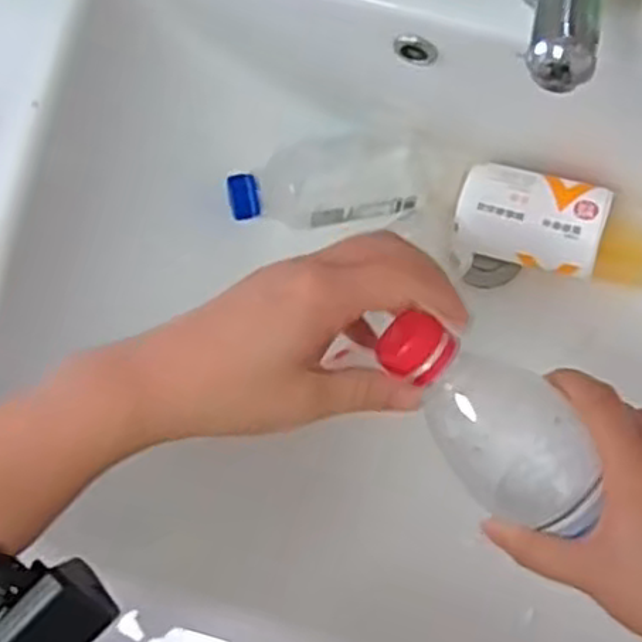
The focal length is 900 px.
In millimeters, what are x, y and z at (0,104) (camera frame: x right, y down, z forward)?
(-182, -125, 532)

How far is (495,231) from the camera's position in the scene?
62.0cm

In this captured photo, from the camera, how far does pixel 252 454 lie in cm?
56.1

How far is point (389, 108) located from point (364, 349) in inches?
11.64

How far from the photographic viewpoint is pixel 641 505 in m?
0.375

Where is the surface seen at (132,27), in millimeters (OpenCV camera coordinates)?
(-115, -182, 567)

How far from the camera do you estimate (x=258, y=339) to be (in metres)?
0.337

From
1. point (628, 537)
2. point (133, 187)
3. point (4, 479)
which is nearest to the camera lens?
point (4, 479)

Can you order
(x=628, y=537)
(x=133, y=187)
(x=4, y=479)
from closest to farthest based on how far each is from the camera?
(x=4, y=479) → (x=628, y=537) → (x=133, y=187)

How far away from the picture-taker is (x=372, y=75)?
24.85 inches

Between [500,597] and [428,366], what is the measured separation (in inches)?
8.65

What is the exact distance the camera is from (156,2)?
56.4 cm

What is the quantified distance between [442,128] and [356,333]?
29.9cm

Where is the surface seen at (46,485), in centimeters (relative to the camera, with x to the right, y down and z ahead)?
(-9.6, 5.8, 32.9)

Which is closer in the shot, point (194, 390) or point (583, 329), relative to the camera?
point (194, 390)

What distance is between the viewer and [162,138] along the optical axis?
0.607 meters

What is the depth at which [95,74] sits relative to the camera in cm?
56.9

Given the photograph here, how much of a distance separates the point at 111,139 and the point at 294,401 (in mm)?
312

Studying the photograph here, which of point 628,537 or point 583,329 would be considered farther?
point 583,329

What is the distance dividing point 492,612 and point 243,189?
323 mm

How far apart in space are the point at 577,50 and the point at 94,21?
319mm

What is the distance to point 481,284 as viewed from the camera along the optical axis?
66.3cm

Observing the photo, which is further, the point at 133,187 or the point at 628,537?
the point at 133,187
